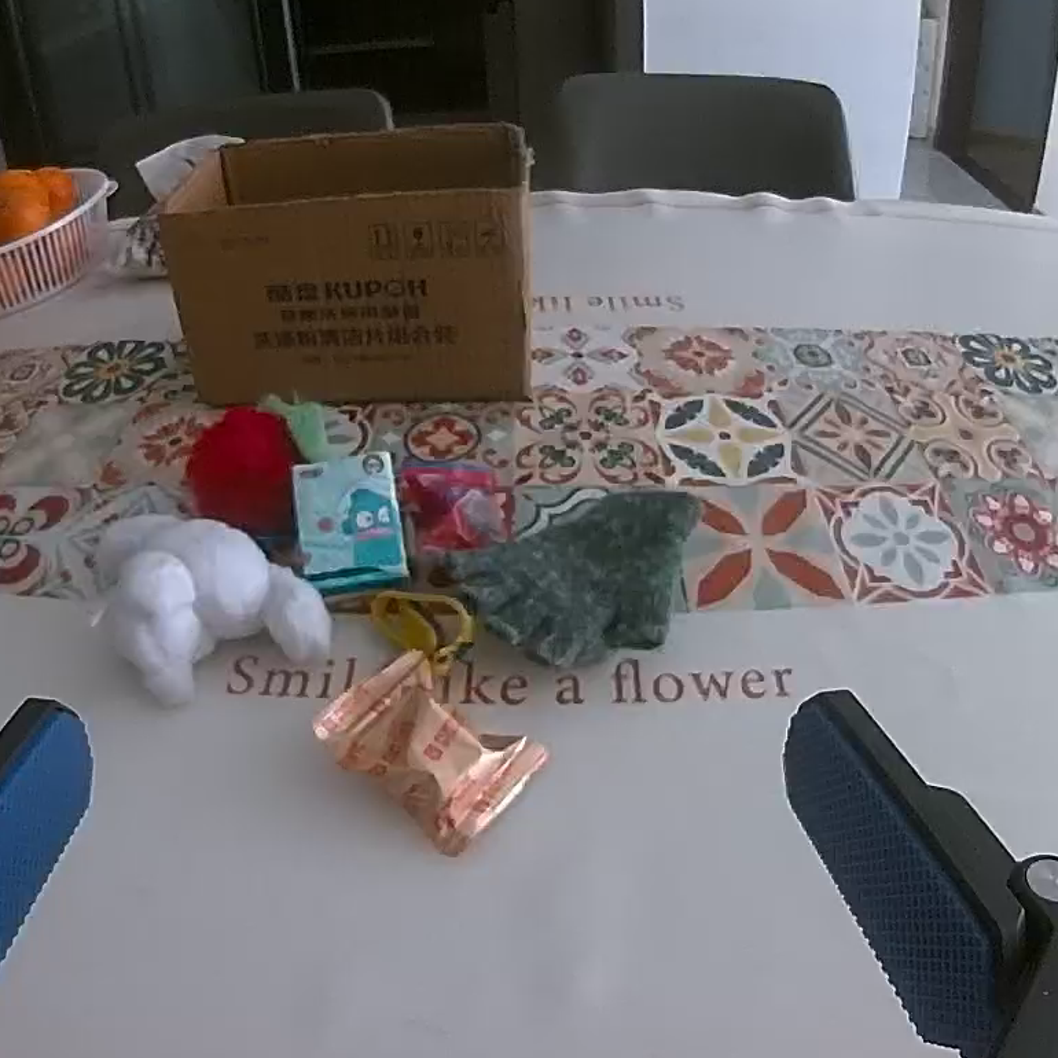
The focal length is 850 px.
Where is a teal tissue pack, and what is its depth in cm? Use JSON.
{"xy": [349, 525], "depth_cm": 42.6}
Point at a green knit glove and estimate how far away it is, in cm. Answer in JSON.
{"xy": [583, 577], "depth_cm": 40.2}
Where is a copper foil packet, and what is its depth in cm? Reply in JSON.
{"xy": [436, 759], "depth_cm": 32.8}
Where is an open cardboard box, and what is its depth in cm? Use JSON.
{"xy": [353, 302], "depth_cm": 52.4}
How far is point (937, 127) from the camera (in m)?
3.22
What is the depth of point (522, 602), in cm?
38.3
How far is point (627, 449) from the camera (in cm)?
52.2
